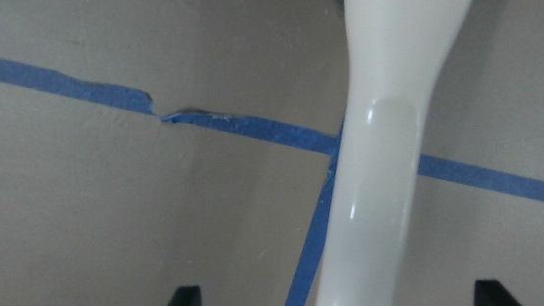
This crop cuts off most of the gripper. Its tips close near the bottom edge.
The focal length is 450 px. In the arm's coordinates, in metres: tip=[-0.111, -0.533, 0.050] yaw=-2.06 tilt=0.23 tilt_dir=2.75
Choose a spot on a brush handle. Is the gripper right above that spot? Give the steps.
Brush handle: pixel (397, 91)
Going straight down, the gripper lands at: (334, 294)
Offset right in the image ≈ 0.021 m
Offset up in the image ≈ 0.072 m
Image right, in the arm's axes = (cos(yaw), sin(yaw)) = (cos(-2.06), sin(-2.06)) = (-0.470, -0.883)
Image up, in the arm's axes = (-sin(yaw), cos(yaw)) = (0.883, -0.470)
Move = offset right · image right + offset up · image up = 0.021 · (-0.470, -0.883) + 0.072 · (0.883, -0.470) = (0.054, -0.052) m
Goal = tip + move = (-0.111, -0.533) + (0.054, -0.052) = (-0.057, -0.585) m
Distance to move = √(0.054² + (-0.052)²) = 0.075 m
Lined up (within 0.02 m)? 0.075 ≥ 0.02, so no
